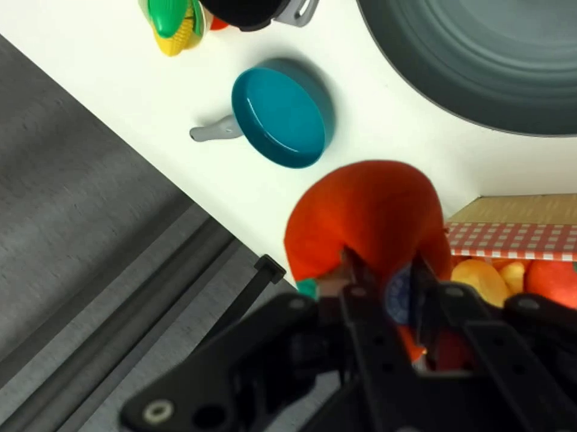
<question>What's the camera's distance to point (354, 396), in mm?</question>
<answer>89 millimeters or so.</answer>
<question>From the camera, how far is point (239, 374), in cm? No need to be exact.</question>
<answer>Maybe 9 centimeters.</answer>
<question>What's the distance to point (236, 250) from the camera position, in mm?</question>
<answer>1144 millimeters from the camera.</answer>
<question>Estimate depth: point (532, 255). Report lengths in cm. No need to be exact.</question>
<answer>About 28 centimeters.</answer>
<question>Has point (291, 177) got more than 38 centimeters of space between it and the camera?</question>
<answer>yes</answer>
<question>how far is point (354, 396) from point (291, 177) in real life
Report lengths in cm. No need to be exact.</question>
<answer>Approximately 45 centimeters.</answer>
